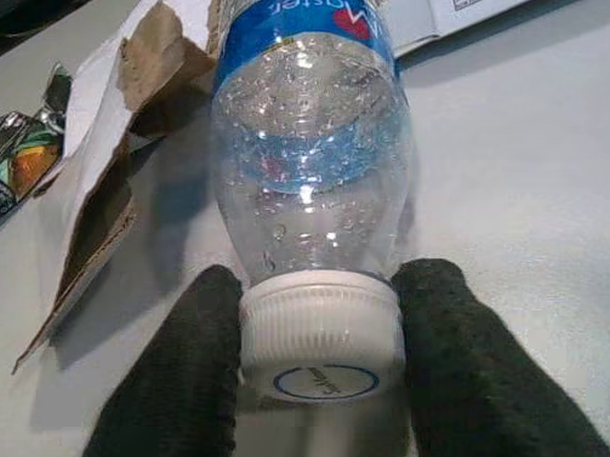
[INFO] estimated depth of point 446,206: 0.124 m
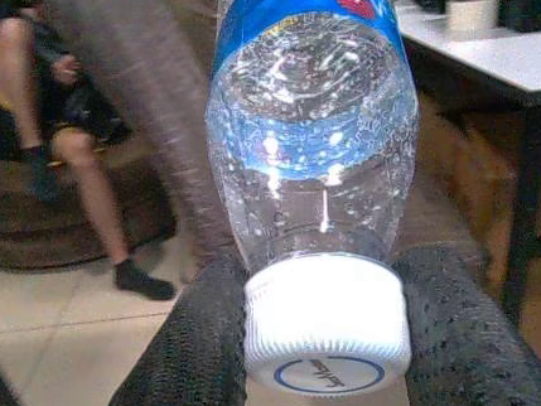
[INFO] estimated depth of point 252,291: 0.087 m
